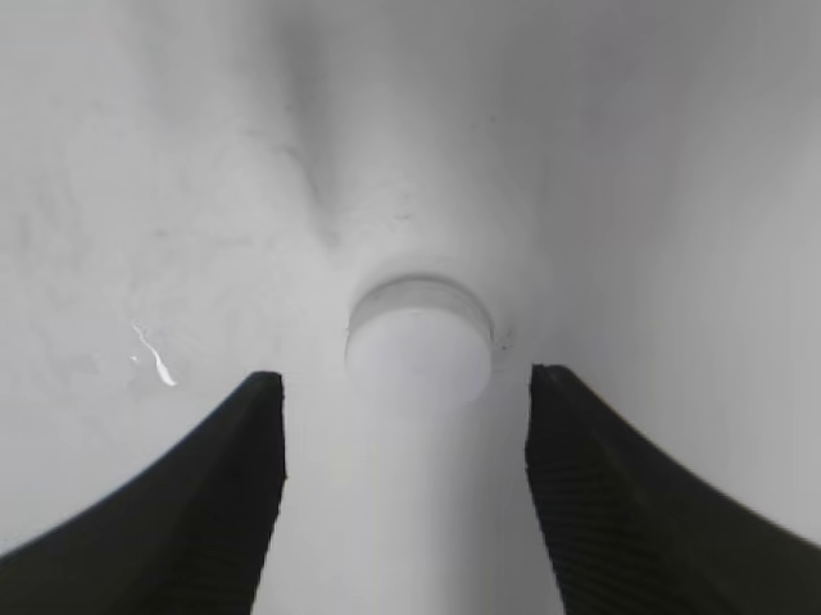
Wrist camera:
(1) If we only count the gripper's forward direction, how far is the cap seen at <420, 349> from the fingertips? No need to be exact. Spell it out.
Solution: four centimetres
